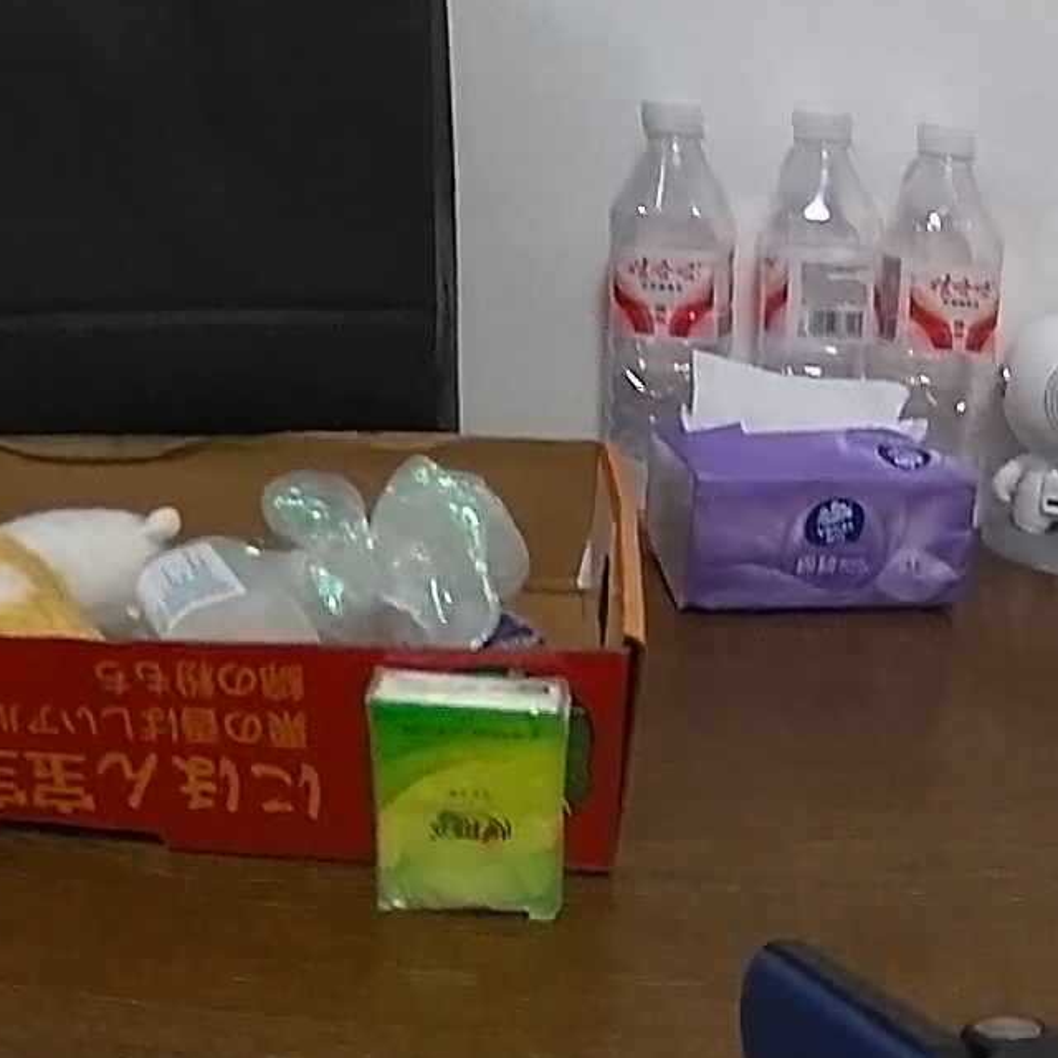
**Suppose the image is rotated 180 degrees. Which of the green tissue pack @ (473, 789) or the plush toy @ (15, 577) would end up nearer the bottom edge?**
the plush toy

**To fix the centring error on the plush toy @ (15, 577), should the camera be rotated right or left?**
left

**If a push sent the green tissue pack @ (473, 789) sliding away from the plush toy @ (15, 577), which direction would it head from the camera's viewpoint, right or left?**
right

